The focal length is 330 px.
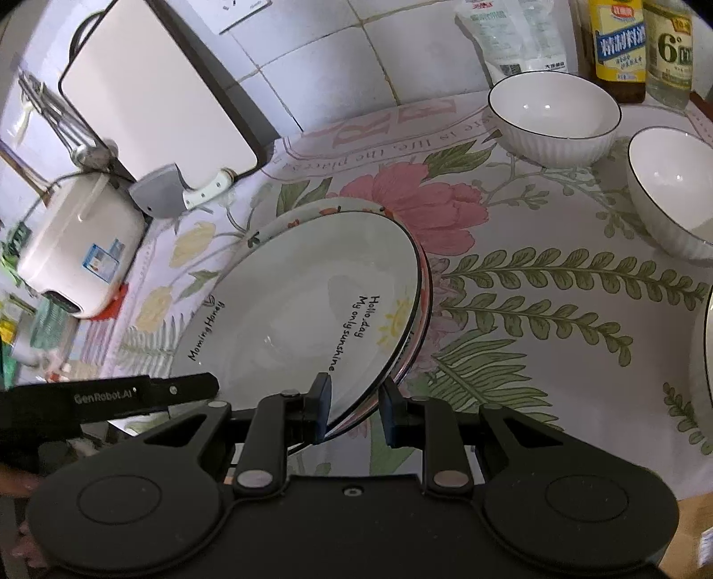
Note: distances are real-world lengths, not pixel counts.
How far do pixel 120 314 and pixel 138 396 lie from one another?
44.5 centimetres

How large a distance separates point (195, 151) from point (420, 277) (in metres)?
0.45

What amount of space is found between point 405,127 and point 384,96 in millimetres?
77

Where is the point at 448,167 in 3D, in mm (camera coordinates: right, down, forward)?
(93, -138, 293)

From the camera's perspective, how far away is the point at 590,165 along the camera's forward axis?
22.4cm

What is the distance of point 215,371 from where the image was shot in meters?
0.22

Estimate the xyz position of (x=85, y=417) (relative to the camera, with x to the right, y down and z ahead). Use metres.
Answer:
(-0.129, 0.052, 0.115)

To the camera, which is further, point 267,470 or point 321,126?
point 321,126

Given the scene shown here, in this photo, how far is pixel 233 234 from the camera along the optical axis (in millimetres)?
401

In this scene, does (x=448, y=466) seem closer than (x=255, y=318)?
Yes

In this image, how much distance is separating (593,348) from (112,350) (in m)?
0.62

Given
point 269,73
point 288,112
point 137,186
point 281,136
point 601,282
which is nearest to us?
point 601,282

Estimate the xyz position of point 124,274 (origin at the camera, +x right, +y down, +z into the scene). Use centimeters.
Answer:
(-43.4, -6.8, 52.3)

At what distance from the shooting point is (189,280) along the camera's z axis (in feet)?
1.33

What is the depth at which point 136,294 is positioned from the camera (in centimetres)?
47.2

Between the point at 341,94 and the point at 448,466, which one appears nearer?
the point at 448,466

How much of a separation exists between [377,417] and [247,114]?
0.45 m

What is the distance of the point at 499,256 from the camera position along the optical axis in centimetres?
23.0

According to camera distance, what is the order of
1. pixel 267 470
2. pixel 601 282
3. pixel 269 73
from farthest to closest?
pixel 269 73 → pixel 601 282 → pixel 267 470

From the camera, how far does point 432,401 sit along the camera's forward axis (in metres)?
0.09

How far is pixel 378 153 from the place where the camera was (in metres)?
0.35

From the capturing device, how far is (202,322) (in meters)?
0.24

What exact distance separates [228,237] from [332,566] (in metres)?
0.42
